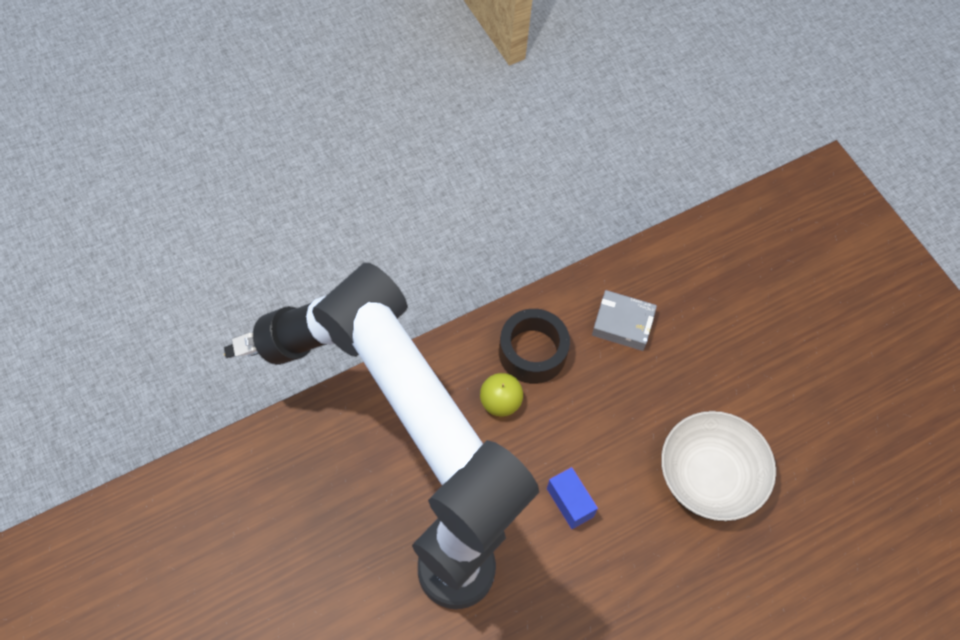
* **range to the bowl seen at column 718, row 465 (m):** 1.72
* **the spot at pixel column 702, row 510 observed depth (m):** 1.66
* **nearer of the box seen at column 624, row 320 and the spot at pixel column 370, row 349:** spot at pixel column 370, row 349
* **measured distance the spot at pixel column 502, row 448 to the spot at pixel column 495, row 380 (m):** 0.46
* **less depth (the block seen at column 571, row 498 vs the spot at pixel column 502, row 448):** spot at pixel column 502, row 448
